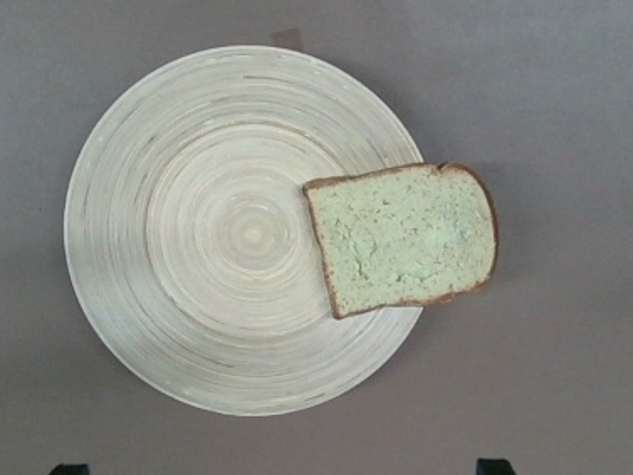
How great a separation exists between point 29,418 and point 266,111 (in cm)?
35.3

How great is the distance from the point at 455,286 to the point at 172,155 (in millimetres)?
252

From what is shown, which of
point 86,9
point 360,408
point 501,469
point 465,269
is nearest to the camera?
point 501,469

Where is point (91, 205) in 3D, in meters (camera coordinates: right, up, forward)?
(-0.182, 0.026, 0.529)

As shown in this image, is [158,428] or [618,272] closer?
[618,272]

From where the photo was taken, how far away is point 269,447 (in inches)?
23.52

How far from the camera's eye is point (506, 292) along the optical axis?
56.7 cm

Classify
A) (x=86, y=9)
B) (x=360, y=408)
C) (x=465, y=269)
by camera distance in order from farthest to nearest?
(x=360, y=408)
(x=86, y=9)
(x=465, y=269)

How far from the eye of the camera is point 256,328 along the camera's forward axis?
563 mm

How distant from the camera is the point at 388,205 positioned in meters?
0.504

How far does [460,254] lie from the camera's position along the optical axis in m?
0.492

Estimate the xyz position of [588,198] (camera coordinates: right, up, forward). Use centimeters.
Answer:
(23.3, 3.3, 55.0)

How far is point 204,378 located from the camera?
1.820 feet

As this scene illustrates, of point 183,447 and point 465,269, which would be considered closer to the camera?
point 465,269

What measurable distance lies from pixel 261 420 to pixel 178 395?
86 mm

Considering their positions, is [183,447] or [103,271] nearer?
[103,271]

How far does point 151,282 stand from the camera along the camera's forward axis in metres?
0.555

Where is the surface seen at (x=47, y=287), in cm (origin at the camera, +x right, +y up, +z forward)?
(-23.6, -4.4, 57.7)

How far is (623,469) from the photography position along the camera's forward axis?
591mm

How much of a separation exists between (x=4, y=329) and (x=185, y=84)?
0.909 ft

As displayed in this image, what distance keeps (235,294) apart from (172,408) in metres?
0.127

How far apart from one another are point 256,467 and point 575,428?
0.292m

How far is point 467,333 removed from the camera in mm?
575
